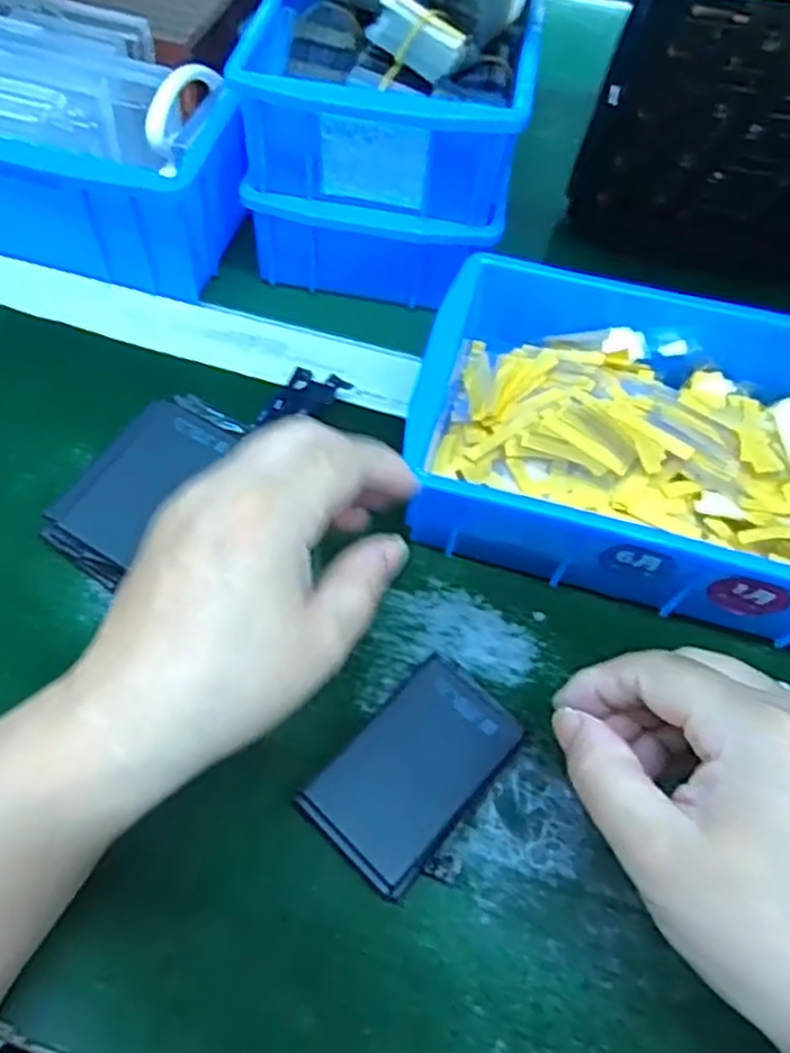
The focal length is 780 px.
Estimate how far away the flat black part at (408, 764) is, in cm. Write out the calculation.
Endpoints: (490, 696), (341, 854)
Physical size ≈ 8.3 cm
Size in pixels = √((490 - 341)² + (854 - 696)²) = 217 px
Distance = focal length × physical size / size in pixels = 780 × 8.3 / 217 = 29.8 cm
